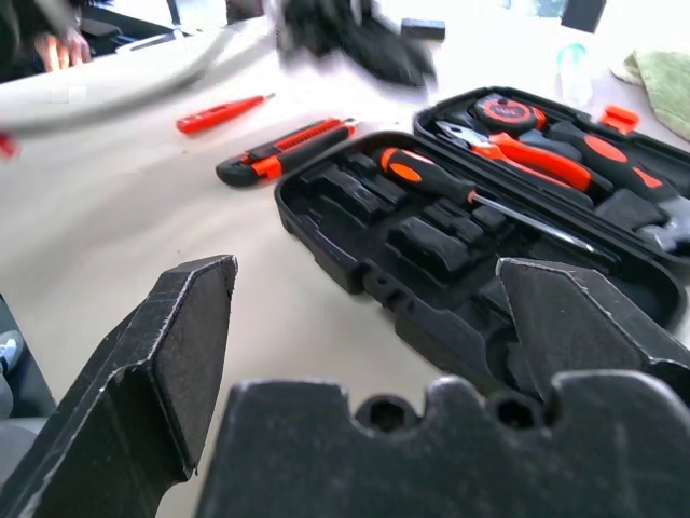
Relative to the camera, pixel 464,196 sits at a depth of 0.295m.
Of pixel 439,186 and pixel 188,117, the camera is farther from pixel 188,117.
The actual distance between pixel 66,235 and pixel 661,104 is close to 0.548m.
Pixel 331,109 and pixel 188,117 sit about 0.138m from each other.
From the viewpoint of this photo, pixel 373,351 is 0.232m away.
Of pixel 331,109 and pixel 66,235, the one nearer the lens is pixel 66,235.
The depth of pixel 661,104 is 0.422m.
A straight line from pixel 439,186 to pixel 464,196 would be 0.020m long.
